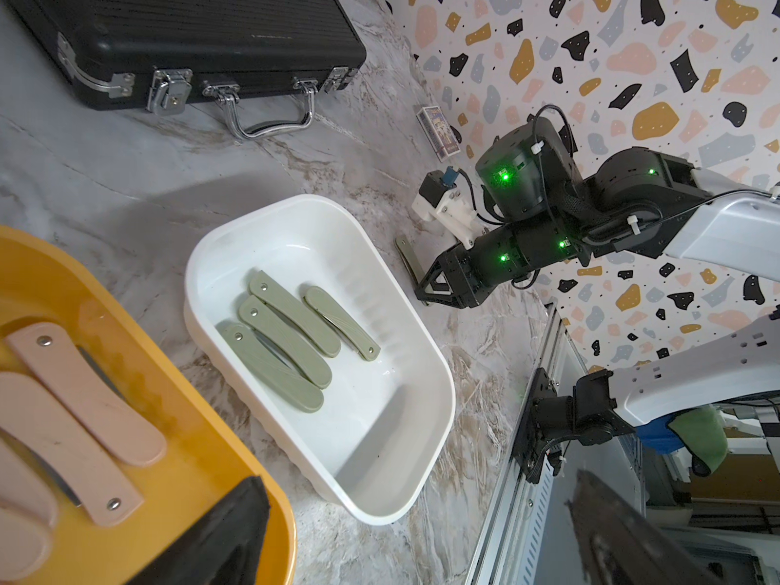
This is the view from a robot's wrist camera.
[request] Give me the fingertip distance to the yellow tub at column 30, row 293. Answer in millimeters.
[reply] approx. 235 millimetres
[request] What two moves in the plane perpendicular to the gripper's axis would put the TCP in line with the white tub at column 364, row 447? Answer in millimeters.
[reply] left 53 millimetres and down 170 millimetres
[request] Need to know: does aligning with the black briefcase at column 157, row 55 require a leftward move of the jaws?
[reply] yes
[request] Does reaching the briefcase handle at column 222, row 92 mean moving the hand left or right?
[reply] left
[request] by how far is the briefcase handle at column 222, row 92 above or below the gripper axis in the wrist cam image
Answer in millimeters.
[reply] up 113 millimetres
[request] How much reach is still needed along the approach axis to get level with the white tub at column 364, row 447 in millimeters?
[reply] approx. 162 millimetres
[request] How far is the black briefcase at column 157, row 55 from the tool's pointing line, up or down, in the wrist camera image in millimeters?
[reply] up 129 millimetres
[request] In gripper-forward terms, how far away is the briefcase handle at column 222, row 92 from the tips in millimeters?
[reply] approx. 269 millimetres
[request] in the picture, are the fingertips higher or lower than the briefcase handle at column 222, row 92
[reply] lower
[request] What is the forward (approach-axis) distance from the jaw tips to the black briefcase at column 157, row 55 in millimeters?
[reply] approx. 212 millimetres
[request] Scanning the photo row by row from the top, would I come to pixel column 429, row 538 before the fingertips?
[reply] no
